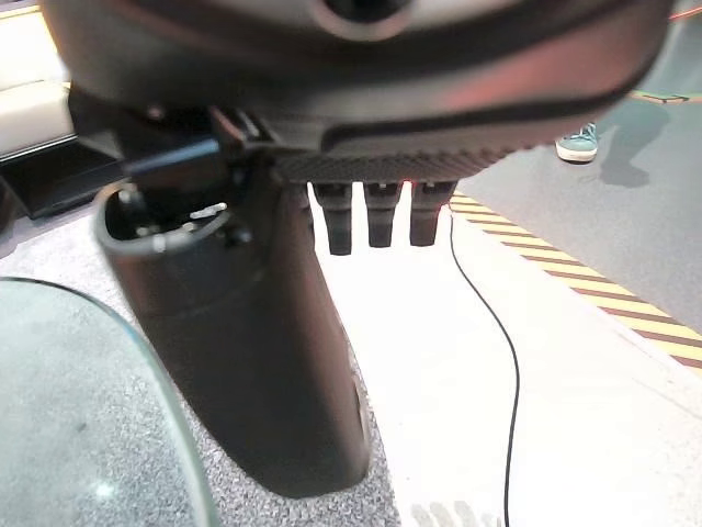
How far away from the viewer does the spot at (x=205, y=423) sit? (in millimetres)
About 66 mm.
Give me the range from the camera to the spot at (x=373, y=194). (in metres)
About 0.127 m.
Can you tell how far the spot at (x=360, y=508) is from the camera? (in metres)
About 0.329 m.
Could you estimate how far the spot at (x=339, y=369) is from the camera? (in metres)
About 0.075 m.
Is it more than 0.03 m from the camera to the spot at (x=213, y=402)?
Yes.
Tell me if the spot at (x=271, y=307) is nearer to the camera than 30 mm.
No.
